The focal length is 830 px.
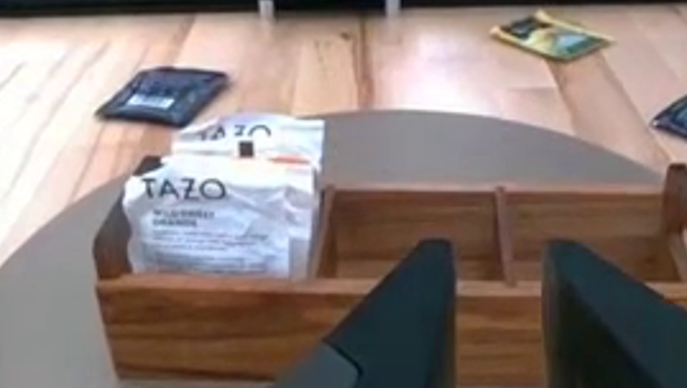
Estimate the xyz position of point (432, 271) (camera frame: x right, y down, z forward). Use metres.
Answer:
(0.010, 0.009, 0.093)

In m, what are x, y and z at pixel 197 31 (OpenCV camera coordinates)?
(-0.116, -0.132, 0.678)

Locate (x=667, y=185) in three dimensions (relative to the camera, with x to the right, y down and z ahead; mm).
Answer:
(144, -4, 355)

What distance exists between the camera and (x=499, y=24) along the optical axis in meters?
0.675

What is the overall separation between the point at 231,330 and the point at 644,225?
0.617ft

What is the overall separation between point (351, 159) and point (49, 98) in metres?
0.229

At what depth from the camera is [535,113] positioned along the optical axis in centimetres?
53.9

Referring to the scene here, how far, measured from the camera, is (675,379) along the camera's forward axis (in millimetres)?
66

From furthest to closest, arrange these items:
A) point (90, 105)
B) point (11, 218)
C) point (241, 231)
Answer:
point (90, 105) → point (11, 218) → point (241, 231)

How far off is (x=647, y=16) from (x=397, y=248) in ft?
1.351

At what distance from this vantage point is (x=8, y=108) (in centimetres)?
57.3

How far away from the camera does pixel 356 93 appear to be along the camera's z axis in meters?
0.571

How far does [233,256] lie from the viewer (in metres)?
0.336

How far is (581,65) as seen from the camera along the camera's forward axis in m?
0.600

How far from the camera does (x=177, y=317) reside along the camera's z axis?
0.333m

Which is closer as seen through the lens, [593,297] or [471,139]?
[593,297]

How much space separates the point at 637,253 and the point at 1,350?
284 millimetres

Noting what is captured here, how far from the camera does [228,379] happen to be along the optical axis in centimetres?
34.7

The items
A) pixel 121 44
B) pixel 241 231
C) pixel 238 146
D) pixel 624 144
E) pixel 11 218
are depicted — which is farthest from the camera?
pixel 121 44

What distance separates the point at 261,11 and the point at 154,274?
0.410 meters

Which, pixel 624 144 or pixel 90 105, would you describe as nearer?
pixel 624 144

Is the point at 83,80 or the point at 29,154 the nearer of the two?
the point at 29,154

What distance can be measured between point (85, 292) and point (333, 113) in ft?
0.690
